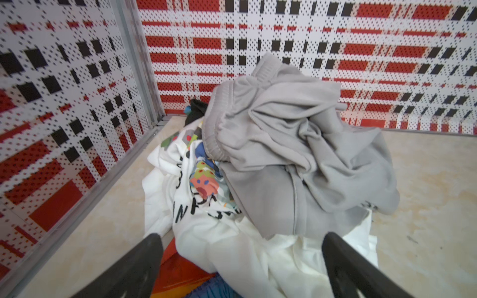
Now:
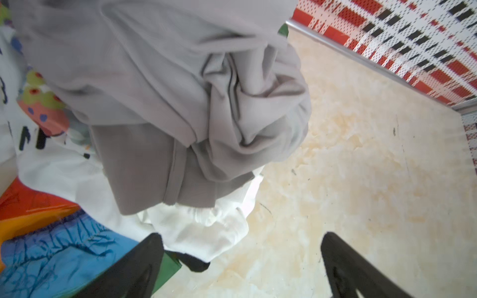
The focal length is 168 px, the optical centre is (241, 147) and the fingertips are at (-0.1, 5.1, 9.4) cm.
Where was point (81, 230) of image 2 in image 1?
[210, 297]
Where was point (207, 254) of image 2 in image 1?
out of view
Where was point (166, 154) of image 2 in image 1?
[289, 187]
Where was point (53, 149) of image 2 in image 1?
[199, 215]
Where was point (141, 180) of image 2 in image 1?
[275, 210]
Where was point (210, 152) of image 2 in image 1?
[323, 178]
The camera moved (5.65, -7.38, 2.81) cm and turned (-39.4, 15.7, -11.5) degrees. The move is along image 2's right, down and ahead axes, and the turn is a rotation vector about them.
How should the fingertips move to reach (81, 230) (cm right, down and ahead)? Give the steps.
Same point in image 1: (210, 297)
Lens distortion: small
Without the rotation = (210, 297) rotated by (39.4, -15.7, 11.5) degrees = (158, 148)
Shift in y = 148 - 230 = -82 px
Pixels from centre = 148 - 147 = 1 px
Depth = (focal length * move down - pixels from centre * move ahead) / shift = (168 * (-7.38) - 1 * 2.81) / (-82) = (-1239.84 - 2.81) / (-82) = -1242.65 / (-82) = 15.2 cm
Right of the camera ~ -14.6 cm
Down from the camera ~ 7.1 cm
From the fingertips = (right, down, depth) - fingertips = (-14.6, 7.1, 15.2) - (-0.1, 5.1, 9.4) = (-14.5, 2.0, 5.8) cm
Between the fingers? no
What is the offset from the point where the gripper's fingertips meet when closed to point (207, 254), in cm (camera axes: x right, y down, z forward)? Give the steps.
Same point in image 1: out of view, so can't triangulate
Depth by eye ~ 15.6 cm
Right of the camera ~ -3.2 cm
Down from the camera ~ 9.4 cm
From the fingertips = (right, down, depth) - fingertips = (-3.2, 9.4, 15.6) - (-0.1, 5.1, 9.4) = (-3.1, 4.3, 6.2) cm
Between the fingers? no
